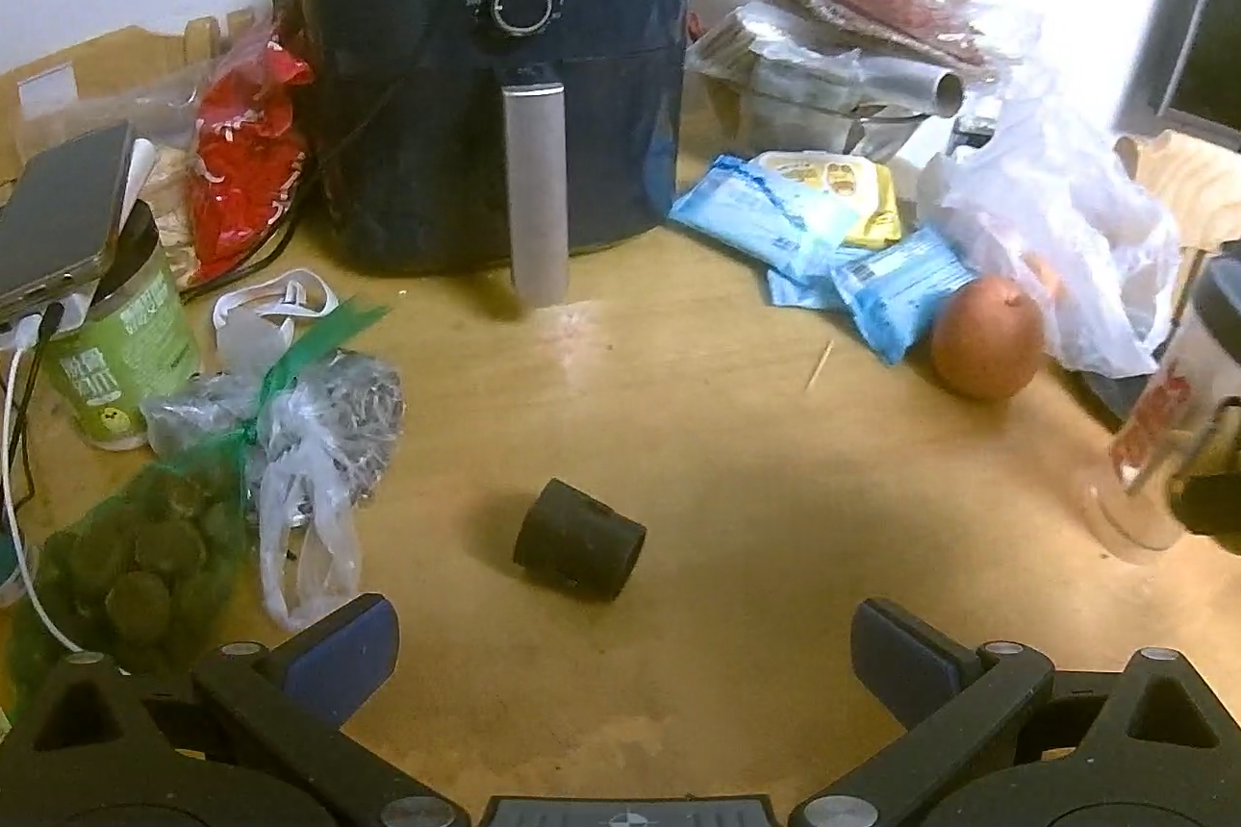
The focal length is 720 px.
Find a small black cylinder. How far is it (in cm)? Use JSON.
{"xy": [578, 541], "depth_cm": 29.5}
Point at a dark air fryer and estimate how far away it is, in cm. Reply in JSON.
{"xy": [494, 59], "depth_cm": 35.4}
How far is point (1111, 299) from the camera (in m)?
0.394
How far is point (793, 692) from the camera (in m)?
0.294
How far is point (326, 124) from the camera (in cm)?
39.1
